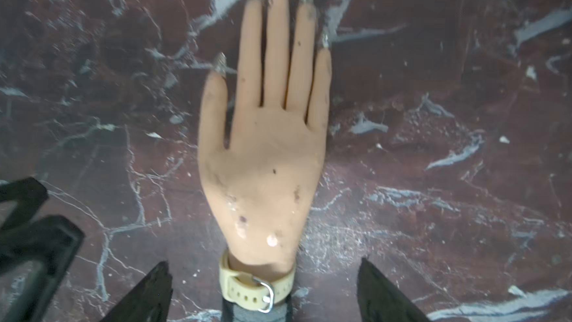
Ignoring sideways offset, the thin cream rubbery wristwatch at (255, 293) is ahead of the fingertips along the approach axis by 23 mm.
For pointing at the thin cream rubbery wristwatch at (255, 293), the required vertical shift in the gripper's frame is down.
